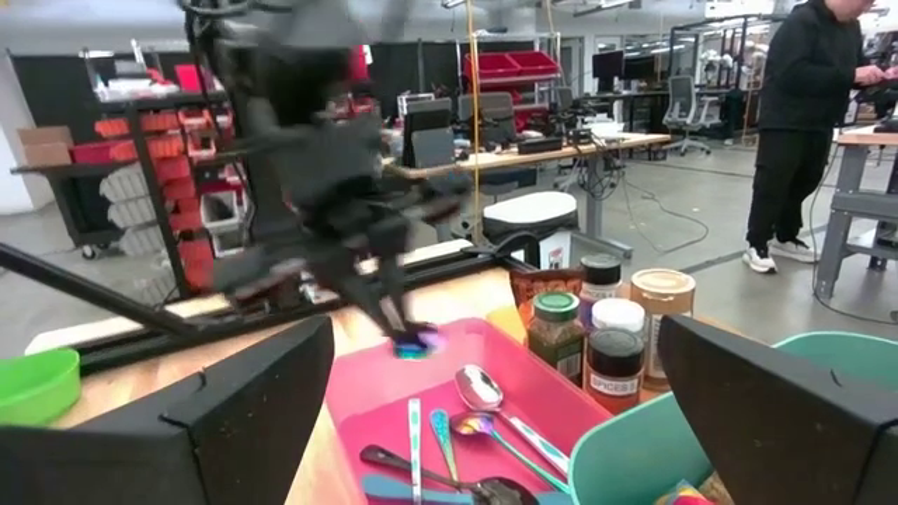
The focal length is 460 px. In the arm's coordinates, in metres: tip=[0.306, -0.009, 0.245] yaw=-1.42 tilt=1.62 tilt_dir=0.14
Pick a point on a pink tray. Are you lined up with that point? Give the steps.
Pink tray: pixel (375, 380)
Going straight down, the gripper lands: below the picture
Error right in the picture ≈ -0.117 m
Error up in the picture ≈ 0.311 m
Picture right, in the arm's axes = (cos(yaw), sin(yaw)) = (cos(-1.42), sin(-1.42)) = (0.150, -0.989)
Picture up, in the arm's axes = (-sin(yaw), cos(yaw)) = (0.989, 0.150)
Move = error right × picture right + error up × picture up = -0.117 × (0.150, -0.989) + 0.311 × (0.989, 0.150) = (0.290, 0.162) m
Goal = tip + move = (0.306, -0.009) + (0.290, 0.162) = (0.596, 0.153) m
Length of the move = √(0.290² + 0.162²) = 0.332 m
Lined up (within 0.02 m)? 0.332 ≥ 0.02, so no
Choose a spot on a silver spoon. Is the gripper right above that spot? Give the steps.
Silver spoon: pixel (479, 390)
Going straight down, the gripper lands: below the picture
Error right in the picture ≈ -0.011 m
Error up in the picture ≈ 0.300 m
Picture right, in the arm's axes = (cos(yaw), sin(yaw)) = (cos(-1.42), sin(-1.42)) = (0.150, -0.989)
Picture up, in the arm's axes = (-sin(yaw), cos(yaw)) = (0.989, 0.150)
Move = error right × picture right + error up × picture up = -0.011 × (0.150, -0.989) + 0.300 × (0.989, 0.150) = (0.295, 0.056) m
Goal = tip + move = (0.306, -0.009) + (0.295, 0.056) = (0.601, 0.047) m
Length of the move = √(0.295² + 0.056²) = 0.300 m
Lined up (within 0.02 m)? 0.300 ≥ 0.02, so no
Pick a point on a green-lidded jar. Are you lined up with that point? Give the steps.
Green-lidded jar: pixel (556, 334)
Going straight down, the gripper lands: below the picture
Error right in the picture ≈ 0.068 m
Error up in the picture ≈ 0.286 m
Picture right, in the arm's axes = (cos(yaw), sin(yaw)) = (cos(-1.42), sin(-1.42)) = (0.150, -0.989)
Picture up, in the arm's axes = (-sin(yaw), cos(yaw)) = (0.989, 0.150)
Move = error right × picture right + error up × picture up = 0.068 × (0.150, -0.989) + 0.286 × (0.989, 0.150) = (0.293, -0.024) m
Goal = tip + move = (0.306, -0.009) + (0.293, -0.024) = (0.599, -0.033) m
Length of the move = √(0.293² + (-0.024)²) = 0.294 m
Lined up (within 0.02 m)? 0.294 ≥ 0.02, so no
